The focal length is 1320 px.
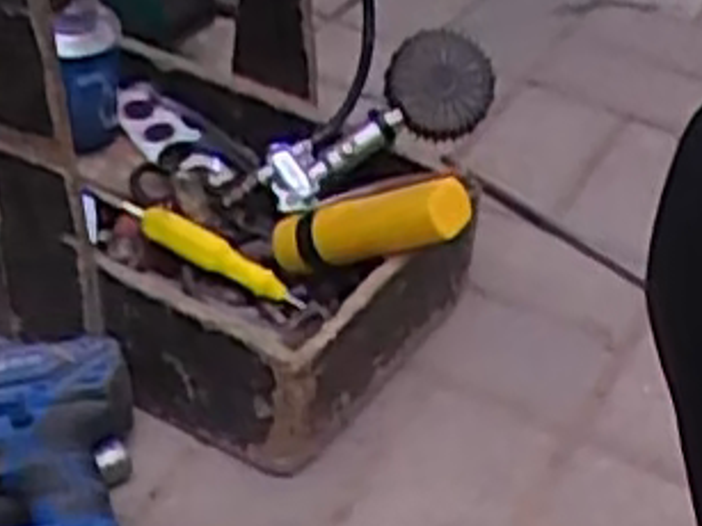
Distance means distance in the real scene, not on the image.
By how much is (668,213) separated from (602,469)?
0.399m

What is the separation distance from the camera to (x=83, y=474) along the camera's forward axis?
2.305ft

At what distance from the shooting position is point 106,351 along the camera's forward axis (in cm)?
74.0

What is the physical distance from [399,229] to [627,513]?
0.213 meters

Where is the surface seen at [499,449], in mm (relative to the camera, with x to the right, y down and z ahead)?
(90, 113, 796)

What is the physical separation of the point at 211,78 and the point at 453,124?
0.161m

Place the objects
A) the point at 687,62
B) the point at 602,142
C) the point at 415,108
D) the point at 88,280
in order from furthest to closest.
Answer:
the point at 687,62 → the point at 602,142 → the point at 415,108 → the point at 88,280

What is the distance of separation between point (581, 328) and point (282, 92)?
0.837 ft

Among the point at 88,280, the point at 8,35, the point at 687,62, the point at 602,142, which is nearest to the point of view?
the point at 8,35

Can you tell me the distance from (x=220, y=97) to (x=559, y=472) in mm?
325

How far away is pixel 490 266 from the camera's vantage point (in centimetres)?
89.4

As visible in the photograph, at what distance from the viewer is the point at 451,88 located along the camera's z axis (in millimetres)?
863

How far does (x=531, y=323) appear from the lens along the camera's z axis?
886 millimetres

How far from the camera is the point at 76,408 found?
2.424 ft

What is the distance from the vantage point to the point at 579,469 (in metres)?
0.787

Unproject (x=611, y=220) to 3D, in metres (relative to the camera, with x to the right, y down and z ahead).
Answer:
(0.207, -0.034, 1.049)

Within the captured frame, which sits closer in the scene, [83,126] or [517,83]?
[83,126]

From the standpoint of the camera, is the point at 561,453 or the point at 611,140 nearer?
the point at 561,453

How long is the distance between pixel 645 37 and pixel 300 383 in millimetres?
689

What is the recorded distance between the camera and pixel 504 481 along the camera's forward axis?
30.61 inches

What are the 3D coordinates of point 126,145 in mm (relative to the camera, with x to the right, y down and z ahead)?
(-152, -79, 907)

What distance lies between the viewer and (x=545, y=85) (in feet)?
3.838
